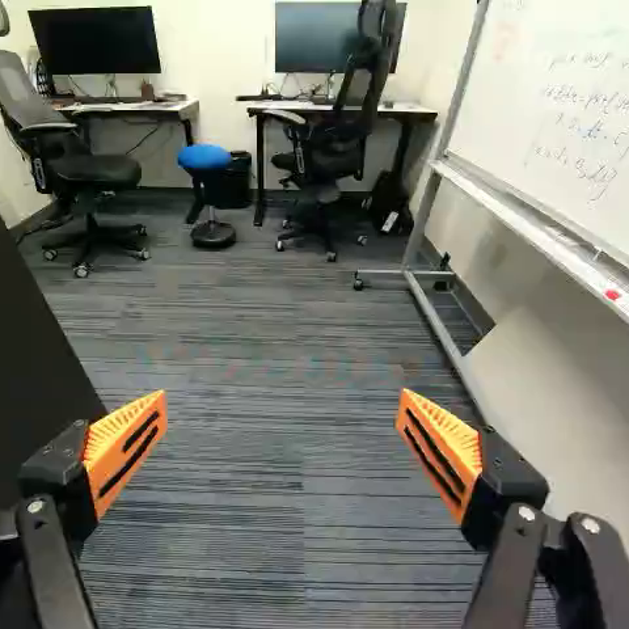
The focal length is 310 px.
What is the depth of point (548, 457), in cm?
90.2
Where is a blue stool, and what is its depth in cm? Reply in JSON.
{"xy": [205, 163], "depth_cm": 179.7}
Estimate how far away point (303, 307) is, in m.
1.680
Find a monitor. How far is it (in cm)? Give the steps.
Location: (112, 39)
Edges: (37, 41), (157, 39)
Size in pixels = sqrt((157 - 37)**2 + (41 - 39)**2) = 120 px
Real size ~ 80.6 cm
Distance from the camera = focal length * real size / size in pixels = 310 * 80.6 / 120 = 208.2 cm
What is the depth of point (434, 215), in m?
2.052
